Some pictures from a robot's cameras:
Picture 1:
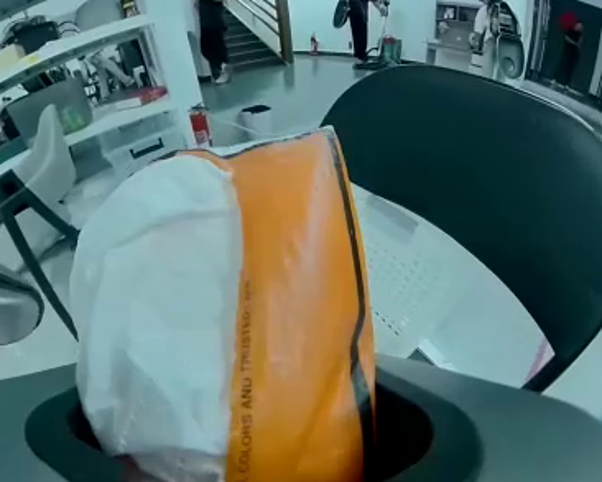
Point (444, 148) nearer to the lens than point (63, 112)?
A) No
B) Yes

B) Yes

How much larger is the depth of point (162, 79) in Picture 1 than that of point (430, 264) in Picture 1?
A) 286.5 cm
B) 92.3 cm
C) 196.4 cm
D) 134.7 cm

B) 92.3 cm

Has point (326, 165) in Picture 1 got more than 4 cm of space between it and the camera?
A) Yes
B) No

A) Yes

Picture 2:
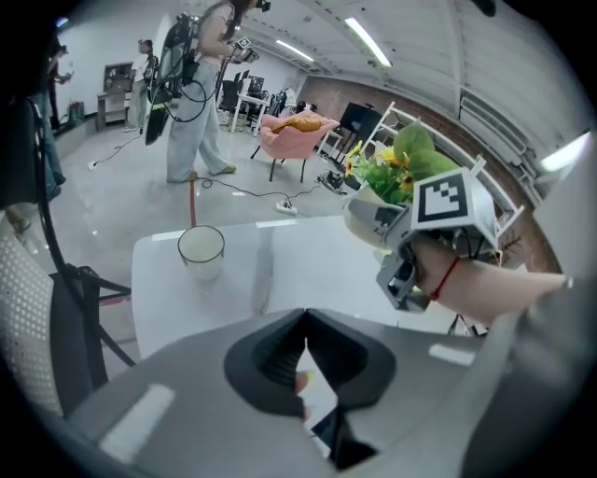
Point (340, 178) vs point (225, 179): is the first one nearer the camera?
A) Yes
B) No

B) No

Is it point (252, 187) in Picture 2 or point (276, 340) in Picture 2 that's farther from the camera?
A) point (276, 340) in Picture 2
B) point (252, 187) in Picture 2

B) point (252, 187) in Picture 2

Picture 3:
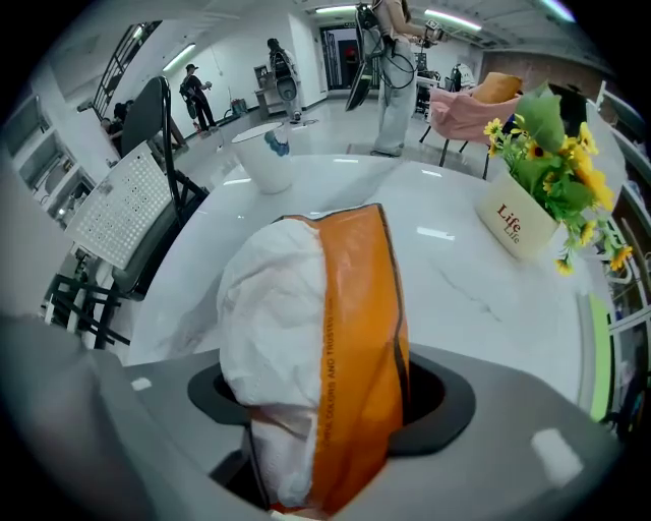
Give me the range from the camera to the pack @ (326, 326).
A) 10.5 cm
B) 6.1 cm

B) 6.1 cm

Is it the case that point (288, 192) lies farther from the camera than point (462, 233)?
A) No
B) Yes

B) Yes

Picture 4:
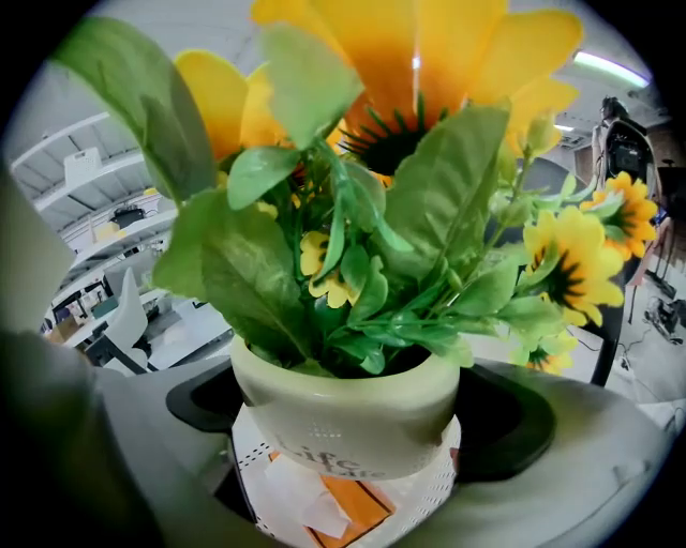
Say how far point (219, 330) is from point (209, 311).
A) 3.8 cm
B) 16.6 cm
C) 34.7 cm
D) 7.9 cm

B) 16.6 cm

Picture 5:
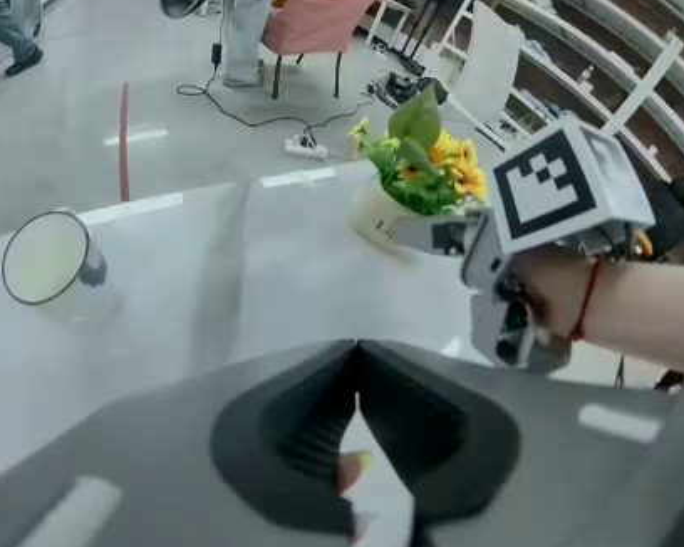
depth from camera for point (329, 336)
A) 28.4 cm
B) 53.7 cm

A) 28.4 cm

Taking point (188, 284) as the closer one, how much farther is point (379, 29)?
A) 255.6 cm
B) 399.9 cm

A) 255.6 cm

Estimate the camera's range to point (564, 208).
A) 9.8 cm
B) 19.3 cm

A) 9.8 cm

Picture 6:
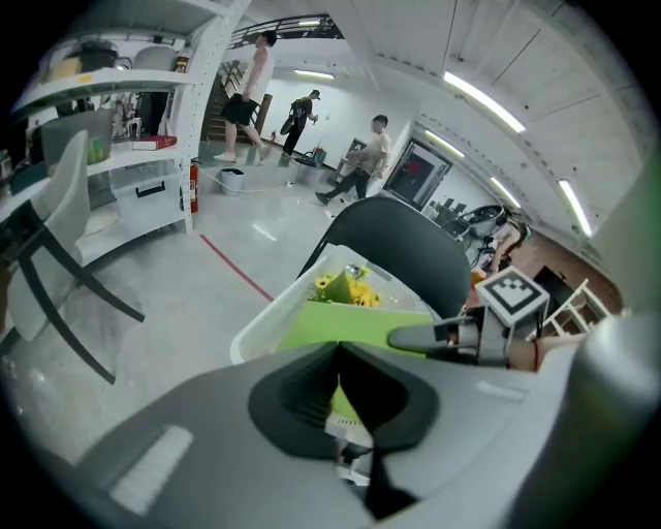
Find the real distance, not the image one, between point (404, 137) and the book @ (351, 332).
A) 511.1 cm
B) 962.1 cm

A) 511.1 cm

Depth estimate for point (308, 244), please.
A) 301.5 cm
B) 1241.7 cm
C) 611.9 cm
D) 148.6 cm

D) 148.6 cm

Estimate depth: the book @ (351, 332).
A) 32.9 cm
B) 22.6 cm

B) 22.6 cm

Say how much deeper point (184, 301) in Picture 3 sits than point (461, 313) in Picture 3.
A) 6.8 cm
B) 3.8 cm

B) 3.8 cm

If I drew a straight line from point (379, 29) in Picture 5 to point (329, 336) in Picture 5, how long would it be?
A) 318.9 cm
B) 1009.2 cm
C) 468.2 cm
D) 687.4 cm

C) 468.2 cm

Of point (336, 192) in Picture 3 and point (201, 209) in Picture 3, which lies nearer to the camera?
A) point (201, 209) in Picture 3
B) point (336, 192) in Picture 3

B) point (336, 192) in Picture 3

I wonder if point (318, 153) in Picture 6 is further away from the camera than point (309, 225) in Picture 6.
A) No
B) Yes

B) Yes

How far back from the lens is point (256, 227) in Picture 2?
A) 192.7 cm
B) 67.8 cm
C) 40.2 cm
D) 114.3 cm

C) 40.2 cm

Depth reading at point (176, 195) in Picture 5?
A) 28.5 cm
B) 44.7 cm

A) 28.5 cm

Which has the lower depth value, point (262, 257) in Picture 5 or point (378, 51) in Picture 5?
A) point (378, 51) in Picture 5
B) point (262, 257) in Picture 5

B) point (262, 257) in Picture 5

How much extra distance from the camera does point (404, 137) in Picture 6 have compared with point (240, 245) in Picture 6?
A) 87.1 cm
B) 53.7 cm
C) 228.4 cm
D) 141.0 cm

C) 228.4 cm

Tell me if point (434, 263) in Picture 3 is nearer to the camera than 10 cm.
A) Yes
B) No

B) No

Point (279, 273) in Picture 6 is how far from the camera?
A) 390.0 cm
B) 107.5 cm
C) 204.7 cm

B) 107.5 cm

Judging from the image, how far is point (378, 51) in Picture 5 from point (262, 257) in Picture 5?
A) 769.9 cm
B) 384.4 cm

B) 384.4 cm

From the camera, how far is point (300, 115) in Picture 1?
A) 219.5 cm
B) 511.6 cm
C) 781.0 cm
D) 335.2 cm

A) 219.5 cm

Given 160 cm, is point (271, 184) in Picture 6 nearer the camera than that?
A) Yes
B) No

B) No

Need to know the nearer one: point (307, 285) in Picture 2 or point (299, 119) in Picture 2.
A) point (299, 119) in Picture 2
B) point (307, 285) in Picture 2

B) point (307, 285) in Picture 2

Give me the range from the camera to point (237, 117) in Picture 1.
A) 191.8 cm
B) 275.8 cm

A) 191.8 cm

